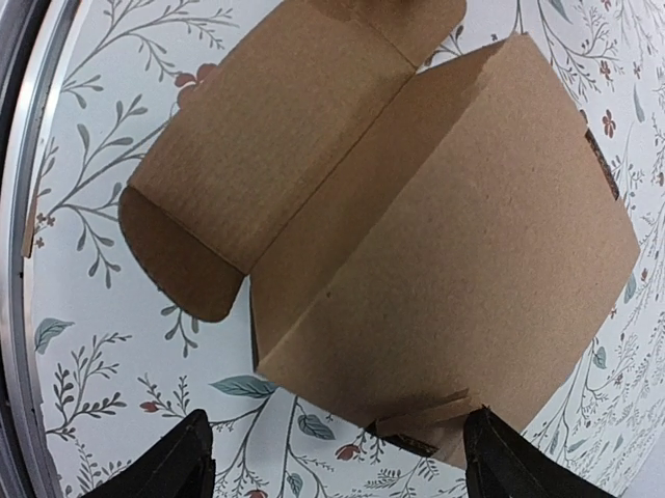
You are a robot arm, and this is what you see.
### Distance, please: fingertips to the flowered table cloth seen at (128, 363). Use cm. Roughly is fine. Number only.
9

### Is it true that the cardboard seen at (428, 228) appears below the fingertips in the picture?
no

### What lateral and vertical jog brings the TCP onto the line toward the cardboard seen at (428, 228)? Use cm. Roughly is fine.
right 2, up 6

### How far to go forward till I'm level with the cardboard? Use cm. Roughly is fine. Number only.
1

